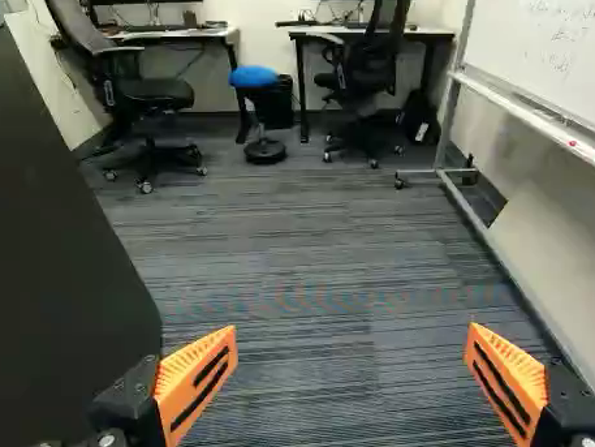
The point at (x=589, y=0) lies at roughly 82.7 cm from the camera.
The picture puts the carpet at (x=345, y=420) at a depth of 86.5 cm.
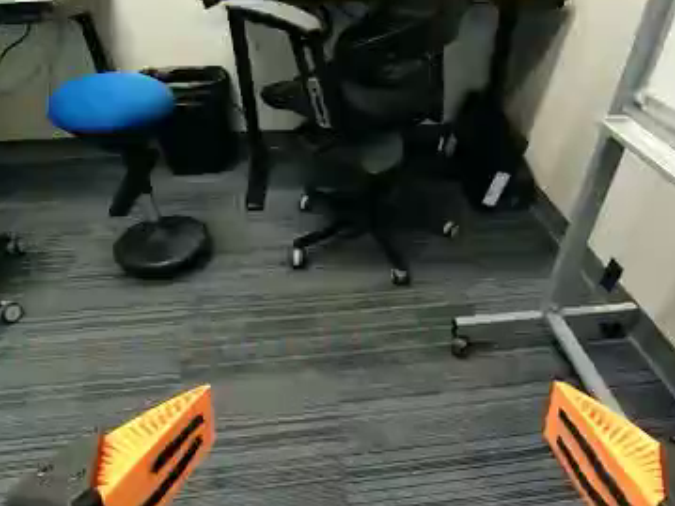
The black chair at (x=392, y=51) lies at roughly 117.8 cm from the camera.
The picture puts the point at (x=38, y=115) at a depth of 223.0 cm.
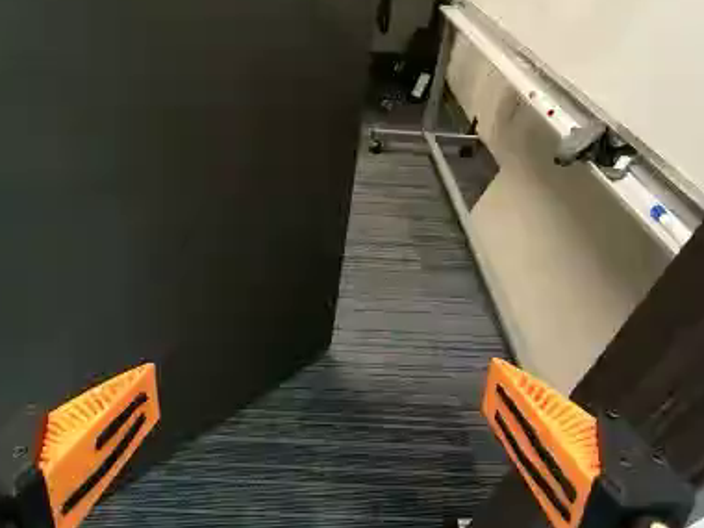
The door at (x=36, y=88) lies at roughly 44.8 cm from the camera.
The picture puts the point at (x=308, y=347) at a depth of 120.1 cm.
